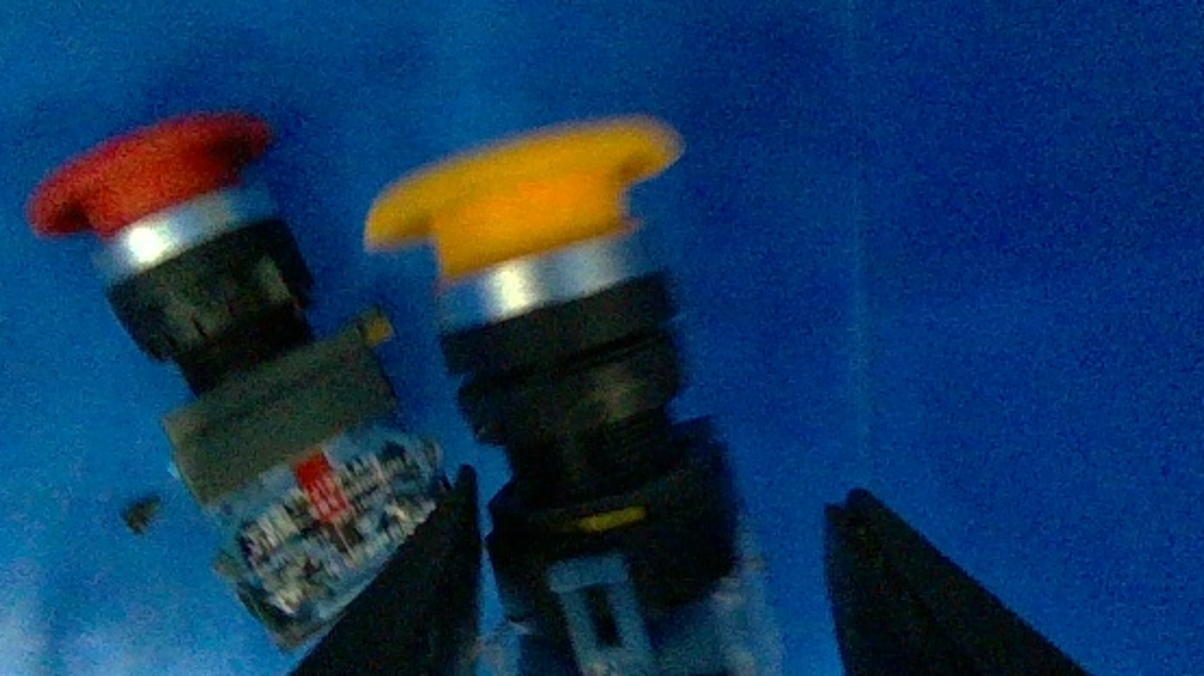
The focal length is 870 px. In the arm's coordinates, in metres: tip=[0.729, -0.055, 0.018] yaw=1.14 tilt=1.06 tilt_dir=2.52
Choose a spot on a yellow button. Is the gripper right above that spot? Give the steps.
Yellow button: pixel (548, 403)
Going straight down, the gripper lands at: (648, 517)
Offset right in the image: about -0.014 m
Offset up in the image: about 0.010 m
Image right, in the arm's axes = (cos(yaw), sin(yaw)) = (cos(1.14), sin(1.14)) = (0.418, 0.909)
Image up, in the arm's axes = (-sin(yaw), cos(yaw)) = (-0.909, 0.418)
Move = offset right * image right + offset up * image up = -0.014 * (0.418, 0.909) + 0.010 * (-0.909, 0.418) = (-0.015, -0.009) m
Goal = tip + move = (0.729, -0.055) + (-0.015, -0.009) = (0.714, -0.064) m
Distance to move = sqrt((-0.015)^2 + (-0.009)^2) = 0.017 m
Lined up (within 0.02 m)? 0.017 < 0.02, so yes
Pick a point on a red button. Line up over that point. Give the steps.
Red button: pixel (214, 338)
Going straight down, the gripper lands at: (648, 517)
Offset right in the image: about -0.053 m
Offset up in the image: about 0.027 m
Image right, in the arm's axes = (cos(yaw), sin(yaw)) = (cos(1.14), sin(1.14)) = (0.418, 0.909)
Image up, in the arm's axes = (-sin(yaw), cos(yaw)) = (-0.909, 0.418)
Move = offset right * image right + offset up * image up = -0.053 * (0.418, 0.909) + 0.027 * (-0.909, 0.418) = (-0.047, -0.037) m
Goal = tip + move = (0.729, -0.055) + (-0.047, -0.037) = (0.682, -0.092) m
Distance to move = sqrt((-0.047)^2 + (-0.037)^2) = 0.060 m
Lined up before moving (within 0.02 m)? 0.060 >= 0.02, so no
